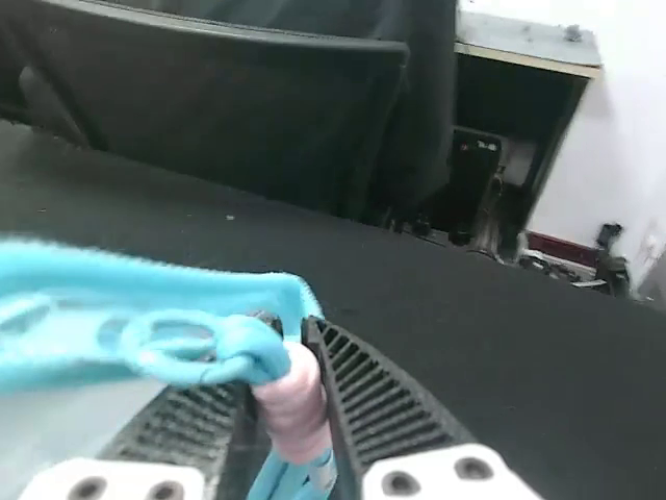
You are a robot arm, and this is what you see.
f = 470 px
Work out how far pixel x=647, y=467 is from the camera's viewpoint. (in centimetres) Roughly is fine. 28 cm
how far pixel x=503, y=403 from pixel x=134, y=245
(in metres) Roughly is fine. 0.31 m
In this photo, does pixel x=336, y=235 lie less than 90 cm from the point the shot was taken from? Yes
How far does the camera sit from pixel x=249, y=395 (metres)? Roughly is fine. 0.10 m
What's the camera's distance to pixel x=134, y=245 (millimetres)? 396 mm
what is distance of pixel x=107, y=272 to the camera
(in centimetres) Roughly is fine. 11 cm
